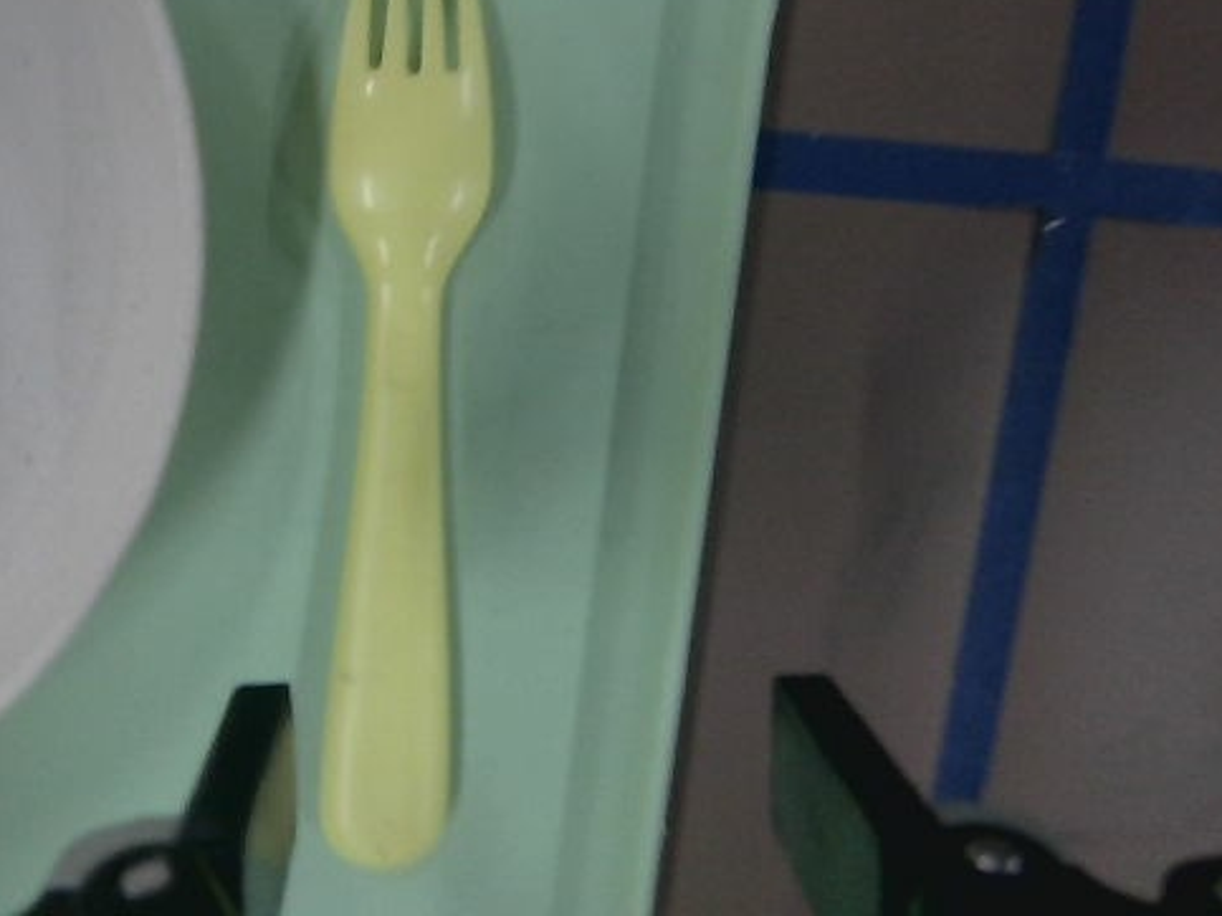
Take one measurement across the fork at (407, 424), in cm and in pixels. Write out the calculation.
Real span ≈ 14.0 cm
Opposite edges: (402, 866), (412, 26)
Span in pixels = √((412 − 402)² + (866 − 26)²) = 840 px
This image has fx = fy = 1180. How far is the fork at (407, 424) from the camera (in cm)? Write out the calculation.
Depth = focal length × real span ÷ span in pixels = 1180 × 14.0 ÷ 840 = 19.7 cm
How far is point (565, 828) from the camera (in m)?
0.21
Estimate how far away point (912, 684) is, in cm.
20.6
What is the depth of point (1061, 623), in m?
0.20
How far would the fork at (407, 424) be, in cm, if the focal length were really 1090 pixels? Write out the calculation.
Depth = focal length × real span ÷ span in pixels = 1090 × 14.0 ÷ 840 = 18.2 cm
